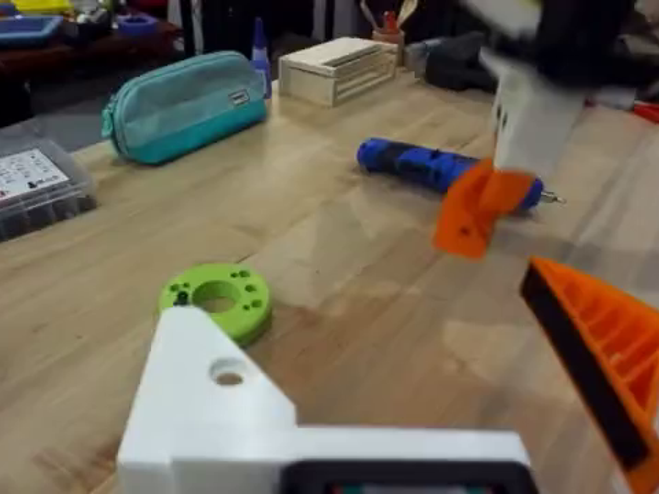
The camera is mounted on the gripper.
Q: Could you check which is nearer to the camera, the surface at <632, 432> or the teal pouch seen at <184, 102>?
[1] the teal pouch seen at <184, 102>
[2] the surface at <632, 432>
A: 2
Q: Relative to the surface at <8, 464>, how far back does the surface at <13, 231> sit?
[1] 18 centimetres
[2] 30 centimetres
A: 1
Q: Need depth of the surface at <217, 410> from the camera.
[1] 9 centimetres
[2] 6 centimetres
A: 1
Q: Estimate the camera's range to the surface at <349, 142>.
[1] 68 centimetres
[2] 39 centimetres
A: 1
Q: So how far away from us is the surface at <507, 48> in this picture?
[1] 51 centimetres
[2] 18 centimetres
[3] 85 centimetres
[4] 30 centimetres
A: 4
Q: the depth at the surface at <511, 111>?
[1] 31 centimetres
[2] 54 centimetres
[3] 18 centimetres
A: 1
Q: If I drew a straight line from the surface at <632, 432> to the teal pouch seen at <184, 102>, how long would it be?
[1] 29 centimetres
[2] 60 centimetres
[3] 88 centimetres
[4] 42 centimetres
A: 2
